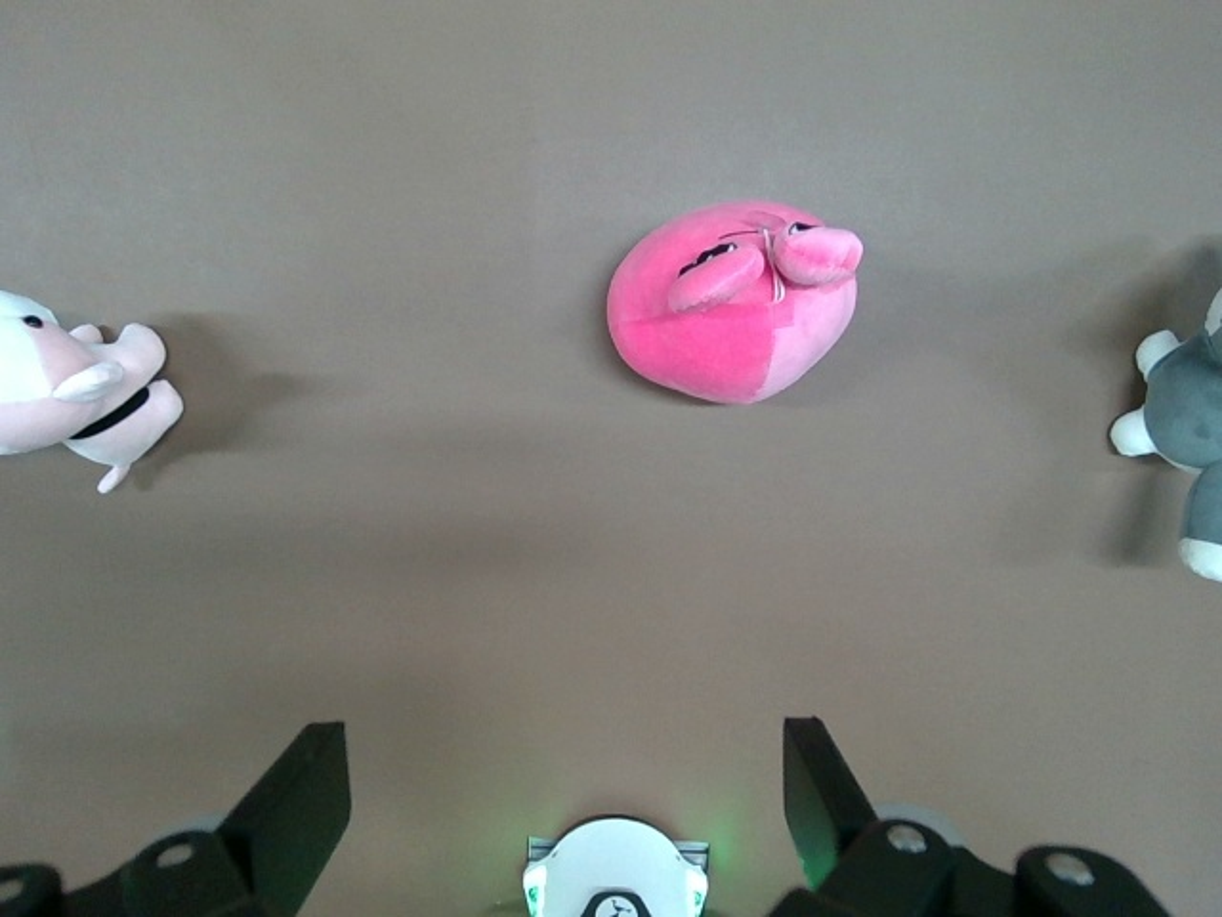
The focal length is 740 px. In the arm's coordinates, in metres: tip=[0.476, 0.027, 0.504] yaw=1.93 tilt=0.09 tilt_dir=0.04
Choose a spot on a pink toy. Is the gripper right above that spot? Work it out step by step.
Pink toy: pixel (736, 295)
Going straight down, the gripper lands at: (613, 416)
Gap right in the image ~ 0.083 m
Gap up in the image ~ 0.101 m
Image right, in the arm's axes = (cos(yaw), sin(yaw)) = (cos(1.93), sin(1.93)) = (-0.352, 0.936)
Image up, in the arm's axes = (-sin(yaw), cos(yaw)) = (-0.936, -0.352)
Move = gap right * image right + gap up * image up = 0.083 * (-0.352, 0.936) + 0.101 * (-0.936, -0.352) = (-0.124, 0.042) m
Goal = tip + move = (0.476, 0.027) + (-0.124, 0.042) = (0.352, 0.069) m
Distance to move = sqrt((-0.124)**2 + 0.042**2) = 0.131 m
Lined up (within 0.02 m)? 0.131 >= 0.02, so no
